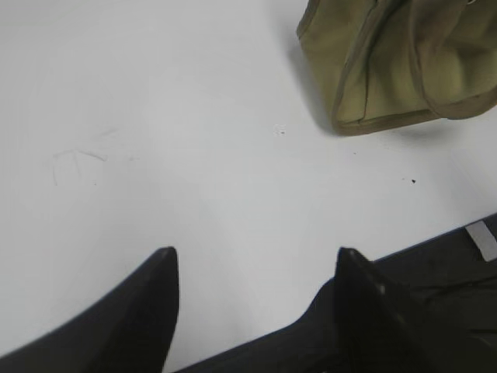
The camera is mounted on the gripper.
- lateral delta fingertips to the bag near [396, 62]
Measure in centimetres.
- Right by 12.9 centimetres.
- What's the remaining forward stroke to the bag near [396, 62]? Measure in centimetres.
- 26.1 centimetres.
- In the image, to point at the bag near [396, 62], up or down for the end effector?
- Up.
